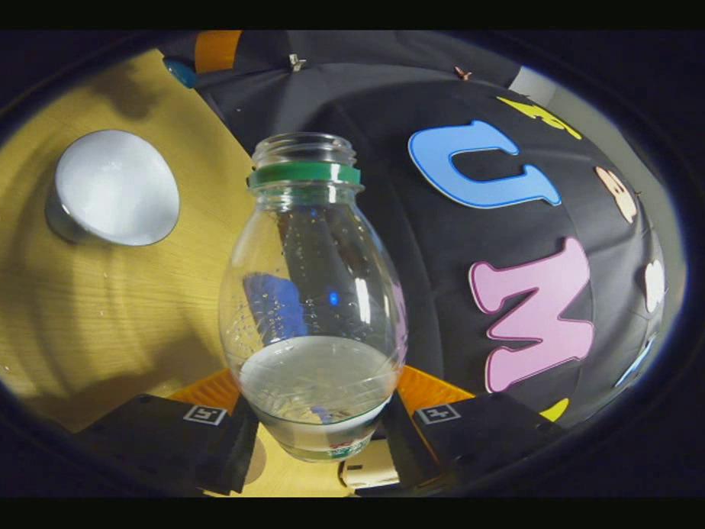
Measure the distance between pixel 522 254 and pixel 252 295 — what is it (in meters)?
0.53

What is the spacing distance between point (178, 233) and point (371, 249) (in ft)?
0.44

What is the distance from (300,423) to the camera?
0.07m

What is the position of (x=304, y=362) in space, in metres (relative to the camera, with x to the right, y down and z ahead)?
(-0.014, 0.034, 0.068)

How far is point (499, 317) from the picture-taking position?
0.41m

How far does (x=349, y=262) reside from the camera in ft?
0.24

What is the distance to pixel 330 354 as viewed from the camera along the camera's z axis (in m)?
0.07

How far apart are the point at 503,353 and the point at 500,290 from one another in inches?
5.95

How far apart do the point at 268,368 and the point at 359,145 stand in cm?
44.4

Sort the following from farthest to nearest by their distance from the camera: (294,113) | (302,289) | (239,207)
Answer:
(294,113) → (239,207) → (302,289)

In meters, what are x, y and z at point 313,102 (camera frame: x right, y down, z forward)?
(-0.060, -0.350, 0.360)

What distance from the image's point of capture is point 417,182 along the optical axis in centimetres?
43.3

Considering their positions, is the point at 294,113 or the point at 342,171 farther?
the point at 294,113

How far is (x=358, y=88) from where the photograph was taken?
33.8cm

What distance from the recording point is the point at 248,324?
67 mm

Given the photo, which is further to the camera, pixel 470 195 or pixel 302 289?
pixel 470 195

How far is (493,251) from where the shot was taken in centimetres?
42.9

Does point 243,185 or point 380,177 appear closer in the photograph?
point 243,185

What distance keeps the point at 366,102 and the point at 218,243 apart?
39.0 centimetres

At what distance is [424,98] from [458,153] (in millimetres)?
136

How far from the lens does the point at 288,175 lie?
67 mm

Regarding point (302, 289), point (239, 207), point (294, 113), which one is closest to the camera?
point (302, 289)

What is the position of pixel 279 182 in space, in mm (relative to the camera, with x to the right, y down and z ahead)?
(-21, -29, 68)
